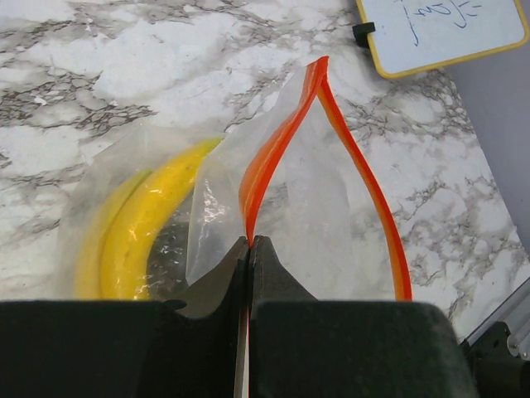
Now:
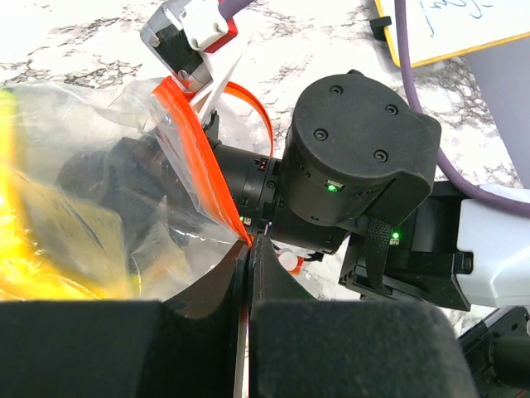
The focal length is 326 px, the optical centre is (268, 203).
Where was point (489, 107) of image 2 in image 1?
[469, 116]
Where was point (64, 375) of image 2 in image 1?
on the gripper
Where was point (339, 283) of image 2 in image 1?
hidden
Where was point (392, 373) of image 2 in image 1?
on the gripper
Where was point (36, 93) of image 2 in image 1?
out of view
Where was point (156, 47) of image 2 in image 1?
moved
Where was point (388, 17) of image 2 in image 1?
[372, 24]
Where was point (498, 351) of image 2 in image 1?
[481, 373]
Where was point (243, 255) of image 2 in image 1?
on the gripper
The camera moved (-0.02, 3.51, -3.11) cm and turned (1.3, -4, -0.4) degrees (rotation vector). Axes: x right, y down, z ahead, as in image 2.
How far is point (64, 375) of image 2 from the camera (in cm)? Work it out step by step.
In image 1: it moves with the camera, so can't triangulate
Depth ≈ 2.9 cm
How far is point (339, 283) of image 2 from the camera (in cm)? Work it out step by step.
In image 1: hidden, so can't triangulate
Depth ≈ 22.5 cm
